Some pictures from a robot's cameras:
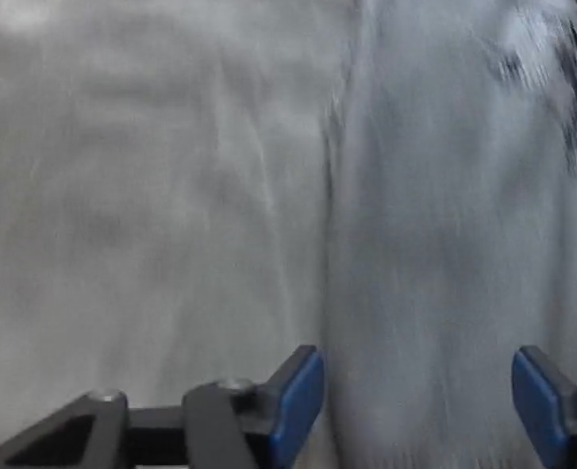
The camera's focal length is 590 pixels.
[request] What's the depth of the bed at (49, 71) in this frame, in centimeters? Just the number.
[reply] 17.3
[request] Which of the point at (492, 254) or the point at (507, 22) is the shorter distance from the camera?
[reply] point at (492, 254)
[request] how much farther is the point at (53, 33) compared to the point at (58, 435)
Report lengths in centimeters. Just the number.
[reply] 9.2
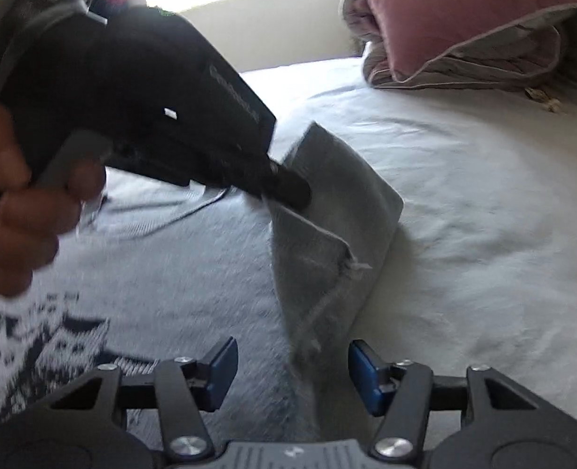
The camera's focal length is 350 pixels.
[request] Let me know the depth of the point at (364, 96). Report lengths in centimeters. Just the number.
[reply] 60.9
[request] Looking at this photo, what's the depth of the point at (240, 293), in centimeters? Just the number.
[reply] 20.8
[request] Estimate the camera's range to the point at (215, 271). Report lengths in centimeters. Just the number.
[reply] 22.9
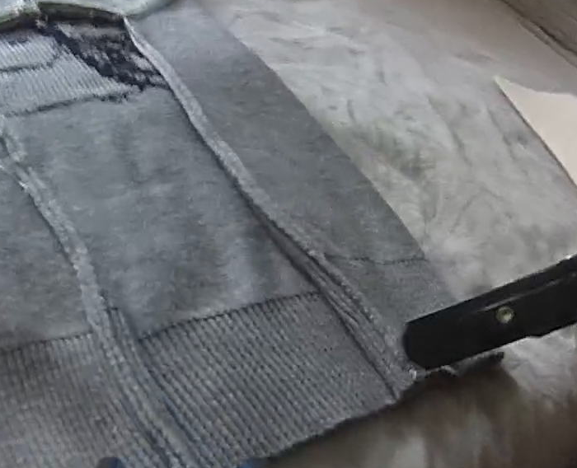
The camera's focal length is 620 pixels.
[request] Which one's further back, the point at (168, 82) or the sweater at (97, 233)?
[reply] point at (168, 82)
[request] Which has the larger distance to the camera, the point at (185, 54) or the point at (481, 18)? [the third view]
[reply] point at (481, 18)
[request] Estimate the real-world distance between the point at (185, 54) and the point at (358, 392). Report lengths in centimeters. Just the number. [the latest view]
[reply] 25.3
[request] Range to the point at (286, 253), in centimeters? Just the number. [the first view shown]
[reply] 18.1
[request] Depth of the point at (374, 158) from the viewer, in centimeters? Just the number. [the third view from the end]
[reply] 21.7
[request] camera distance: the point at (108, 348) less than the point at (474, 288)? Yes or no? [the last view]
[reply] yes
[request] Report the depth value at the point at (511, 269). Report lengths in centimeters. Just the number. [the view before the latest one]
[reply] 18.9
